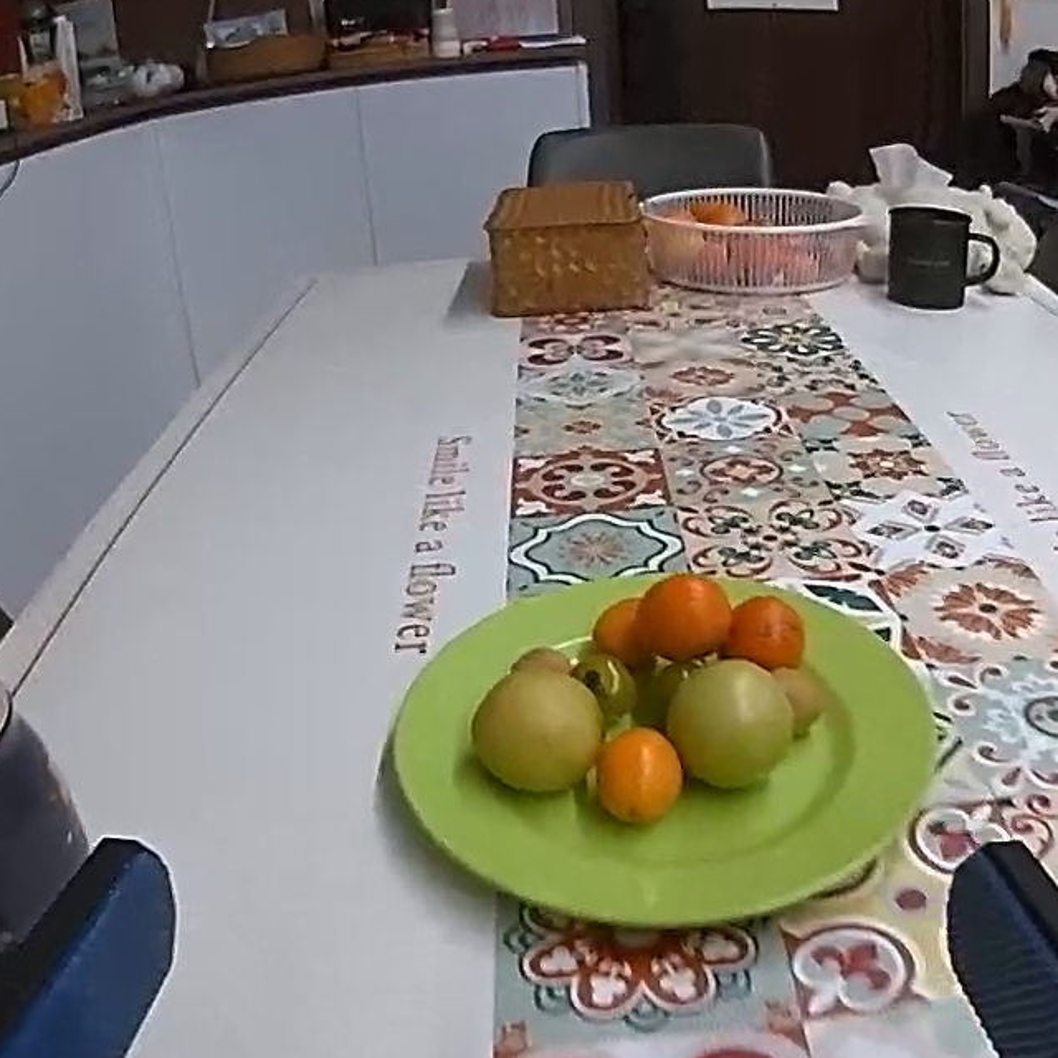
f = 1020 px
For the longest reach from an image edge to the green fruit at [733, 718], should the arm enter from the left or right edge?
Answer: Left.
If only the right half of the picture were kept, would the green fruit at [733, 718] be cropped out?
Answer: No.
